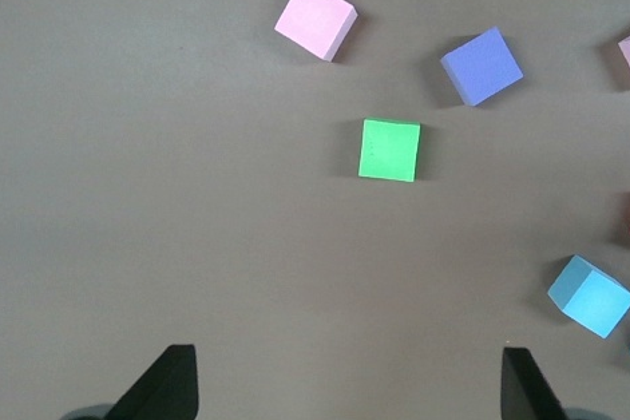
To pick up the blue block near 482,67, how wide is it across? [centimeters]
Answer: 6.5 cm.
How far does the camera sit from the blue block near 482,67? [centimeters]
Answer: 53.8 cm.
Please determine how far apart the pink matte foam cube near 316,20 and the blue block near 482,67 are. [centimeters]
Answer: 17.8 cm.
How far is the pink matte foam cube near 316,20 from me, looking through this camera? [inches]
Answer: 21.1 in.
